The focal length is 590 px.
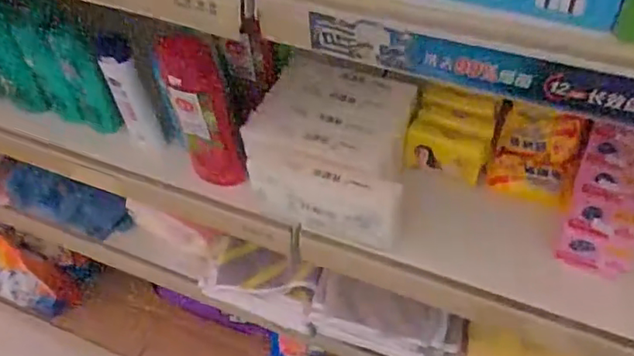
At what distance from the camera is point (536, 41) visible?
397 millimetres

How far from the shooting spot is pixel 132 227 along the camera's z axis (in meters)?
1.08

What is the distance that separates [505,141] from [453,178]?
0.08 meters

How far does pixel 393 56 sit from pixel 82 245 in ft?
3.03

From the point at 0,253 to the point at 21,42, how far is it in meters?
0.73

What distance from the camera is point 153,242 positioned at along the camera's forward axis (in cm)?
106.7

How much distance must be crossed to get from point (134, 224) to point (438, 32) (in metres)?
0.81

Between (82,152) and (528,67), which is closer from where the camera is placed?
(528,67)

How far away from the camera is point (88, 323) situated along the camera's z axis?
146.3 centimetres

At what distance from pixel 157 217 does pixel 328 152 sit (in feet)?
1.46

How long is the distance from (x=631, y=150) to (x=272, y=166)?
42.2 cm

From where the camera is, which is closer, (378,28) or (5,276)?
(378,28)

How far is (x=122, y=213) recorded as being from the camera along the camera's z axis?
1.07m

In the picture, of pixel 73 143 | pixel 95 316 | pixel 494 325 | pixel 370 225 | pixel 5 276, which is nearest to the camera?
pixel 370 225

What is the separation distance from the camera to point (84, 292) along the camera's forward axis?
4.743 feet

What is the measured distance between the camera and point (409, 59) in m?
0.43

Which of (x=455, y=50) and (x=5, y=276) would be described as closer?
(x=455, y=50)

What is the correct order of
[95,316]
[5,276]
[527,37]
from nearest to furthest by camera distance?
[527,37] < [5,276] < [95,316]

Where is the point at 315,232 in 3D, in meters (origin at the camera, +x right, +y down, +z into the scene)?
(-0.002, 0.069, 0.740)

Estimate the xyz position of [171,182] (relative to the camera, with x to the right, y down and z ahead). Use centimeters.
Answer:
(-21.4, 0.6, 86.3)

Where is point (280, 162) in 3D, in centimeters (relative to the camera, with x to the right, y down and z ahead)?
(-4.5, -1.9, 71.3)

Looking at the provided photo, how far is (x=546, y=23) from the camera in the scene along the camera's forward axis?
0.39m

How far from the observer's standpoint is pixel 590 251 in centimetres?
64.7
